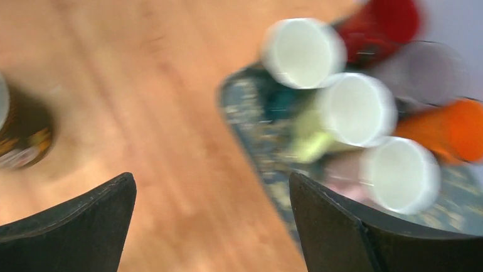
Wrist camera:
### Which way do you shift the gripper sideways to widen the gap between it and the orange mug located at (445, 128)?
left

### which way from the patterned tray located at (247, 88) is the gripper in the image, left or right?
left

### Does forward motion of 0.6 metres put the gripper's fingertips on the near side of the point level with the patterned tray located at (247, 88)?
nope

